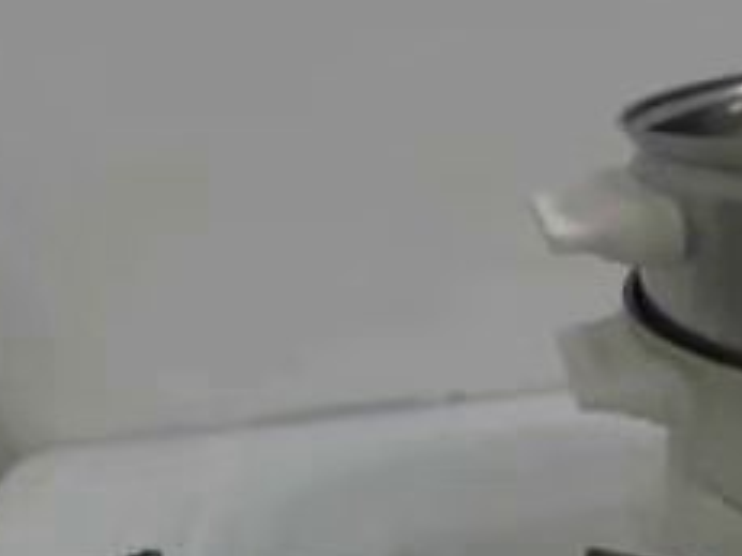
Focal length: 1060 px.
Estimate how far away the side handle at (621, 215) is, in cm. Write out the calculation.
True span ~ 4.6 cm
Opposite edges: (540, 226), (677, 209)
Span in pixels = sqrt((677 - 540)**2 + (226 - 209)**2) = 138 px
Depth = focal length * true span / span in pixels = 1060 * 4.6 / 138 = 35.3 cm
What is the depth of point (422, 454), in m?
0.671
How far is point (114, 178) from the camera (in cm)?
72.1
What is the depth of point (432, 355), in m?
0.743
